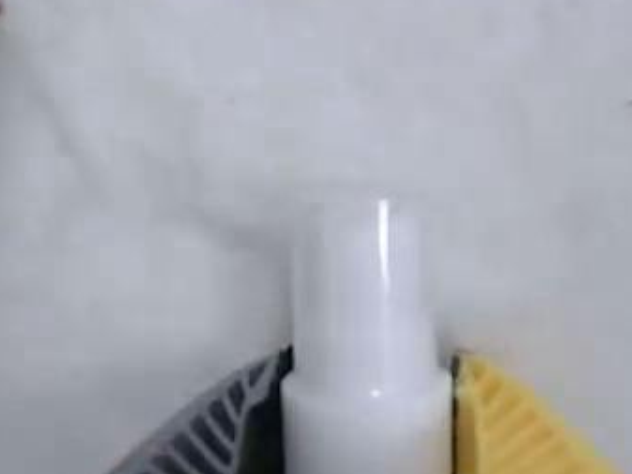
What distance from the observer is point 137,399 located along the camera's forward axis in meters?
0.160

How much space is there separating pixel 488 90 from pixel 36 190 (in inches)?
3.18

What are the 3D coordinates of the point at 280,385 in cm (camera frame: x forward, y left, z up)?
(12.3, 0.5, -2.1)

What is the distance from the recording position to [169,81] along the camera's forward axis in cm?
14.5

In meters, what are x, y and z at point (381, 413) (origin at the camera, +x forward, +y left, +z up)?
(0.112, -0.009, -0.024)

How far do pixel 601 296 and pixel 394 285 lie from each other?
4.7 cm

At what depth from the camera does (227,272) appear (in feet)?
0.506

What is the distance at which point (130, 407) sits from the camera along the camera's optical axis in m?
0.161

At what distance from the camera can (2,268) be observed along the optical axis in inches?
6.23

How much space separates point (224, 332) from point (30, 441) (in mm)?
42

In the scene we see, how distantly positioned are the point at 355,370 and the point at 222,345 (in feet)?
0.160

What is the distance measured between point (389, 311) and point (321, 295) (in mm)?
10

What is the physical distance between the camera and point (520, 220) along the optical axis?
0.144m

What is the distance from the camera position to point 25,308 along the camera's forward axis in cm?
15.9

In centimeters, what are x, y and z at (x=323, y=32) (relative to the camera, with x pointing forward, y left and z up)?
(14.0, -0.1, 3.4)

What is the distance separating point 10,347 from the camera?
16.1cm

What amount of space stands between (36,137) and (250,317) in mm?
49

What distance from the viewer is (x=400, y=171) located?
14.3 cm
